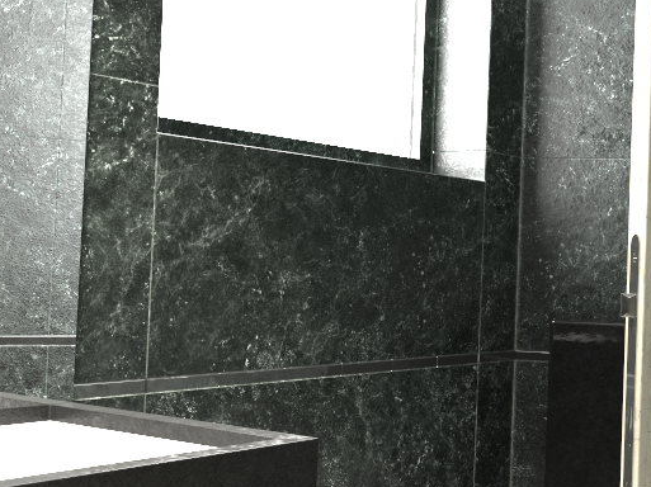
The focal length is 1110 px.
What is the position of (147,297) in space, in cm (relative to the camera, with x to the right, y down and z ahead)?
(-32, 10, 222)

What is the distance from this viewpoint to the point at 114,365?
217cm

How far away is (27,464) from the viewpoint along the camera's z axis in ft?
6.09

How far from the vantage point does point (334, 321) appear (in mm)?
2582

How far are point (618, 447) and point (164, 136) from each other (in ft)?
4.44

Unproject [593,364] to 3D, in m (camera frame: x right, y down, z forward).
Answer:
(0.67, 0.31, 2.77)

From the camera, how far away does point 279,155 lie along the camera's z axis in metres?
2.45

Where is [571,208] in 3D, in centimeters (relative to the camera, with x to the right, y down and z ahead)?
(68, -10, 305)

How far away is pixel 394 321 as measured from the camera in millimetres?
2730

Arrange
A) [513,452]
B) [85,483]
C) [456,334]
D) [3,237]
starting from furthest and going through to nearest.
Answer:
[513,452] > [456,334] > [3,237] > [85,483]

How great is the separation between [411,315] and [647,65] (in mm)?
1777

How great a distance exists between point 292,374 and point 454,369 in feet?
1.91

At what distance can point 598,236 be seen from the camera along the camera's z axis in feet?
9.89

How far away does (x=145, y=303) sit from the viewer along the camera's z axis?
222cm

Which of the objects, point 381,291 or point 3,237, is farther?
point 381,291

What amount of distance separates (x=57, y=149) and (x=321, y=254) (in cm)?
71

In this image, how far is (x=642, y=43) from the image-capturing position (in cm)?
105

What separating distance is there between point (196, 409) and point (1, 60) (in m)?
0.76

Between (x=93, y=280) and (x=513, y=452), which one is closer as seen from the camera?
(x=93, y=280)

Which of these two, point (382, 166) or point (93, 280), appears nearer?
point (93, 280)

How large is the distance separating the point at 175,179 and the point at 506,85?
3.81 ft

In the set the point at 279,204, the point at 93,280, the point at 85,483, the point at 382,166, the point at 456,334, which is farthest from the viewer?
the point at 456,334

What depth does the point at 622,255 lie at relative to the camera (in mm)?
2984
